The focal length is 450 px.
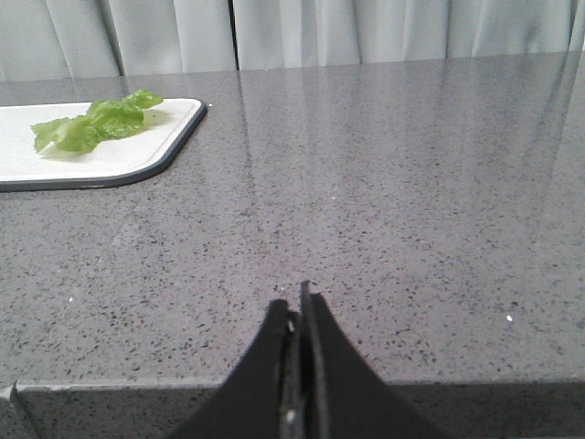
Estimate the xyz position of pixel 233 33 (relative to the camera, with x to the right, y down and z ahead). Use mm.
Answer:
(-89, -279, 719)

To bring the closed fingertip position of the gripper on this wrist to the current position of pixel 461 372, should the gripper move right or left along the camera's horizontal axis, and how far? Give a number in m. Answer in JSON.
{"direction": "right", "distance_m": 0.068}

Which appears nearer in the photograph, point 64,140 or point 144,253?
point 144,253

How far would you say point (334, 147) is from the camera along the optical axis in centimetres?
41.8

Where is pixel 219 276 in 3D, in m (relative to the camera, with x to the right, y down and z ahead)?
(-0.040, 0.038, 0.256)

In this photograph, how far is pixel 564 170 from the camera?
1.141 ft

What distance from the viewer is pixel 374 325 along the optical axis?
0.706ft

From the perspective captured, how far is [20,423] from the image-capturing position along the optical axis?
0.200 meters

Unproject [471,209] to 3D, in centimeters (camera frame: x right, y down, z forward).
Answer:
(12.2, 0.1, 30.4)

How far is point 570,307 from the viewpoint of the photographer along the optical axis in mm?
218

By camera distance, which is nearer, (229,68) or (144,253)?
(144,253)

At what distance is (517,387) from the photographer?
0.185 metres

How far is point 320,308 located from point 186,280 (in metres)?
0.164

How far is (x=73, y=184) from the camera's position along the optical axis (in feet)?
1.207

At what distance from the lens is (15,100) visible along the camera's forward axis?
649mm

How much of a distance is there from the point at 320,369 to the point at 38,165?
40.5 cm

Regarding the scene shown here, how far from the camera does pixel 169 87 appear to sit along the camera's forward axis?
0.663 metres

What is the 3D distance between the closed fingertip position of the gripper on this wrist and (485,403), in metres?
0.117

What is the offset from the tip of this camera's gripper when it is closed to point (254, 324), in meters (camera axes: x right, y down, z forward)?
(-0.020, 0.024, 0.104)

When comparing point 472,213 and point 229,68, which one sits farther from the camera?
point 229,68

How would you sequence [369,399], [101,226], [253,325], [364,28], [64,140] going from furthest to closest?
[364,28] > [64,140] > [101,226] > [253,325] > [369,399]

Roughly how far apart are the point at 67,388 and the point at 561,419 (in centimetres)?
21.1

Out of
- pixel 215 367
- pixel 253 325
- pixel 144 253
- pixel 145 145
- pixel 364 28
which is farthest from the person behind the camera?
pixel 364 28

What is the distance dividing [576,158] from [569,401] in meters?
0.244

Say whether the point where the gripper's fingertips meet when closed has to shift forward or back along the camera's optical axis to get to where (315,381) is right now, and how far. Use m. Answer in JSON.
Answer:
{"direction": "back", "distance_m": 0.039}

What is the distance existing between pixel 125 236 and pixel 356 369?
25.2 cm

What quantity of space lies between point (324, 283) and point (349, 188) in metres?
0.116
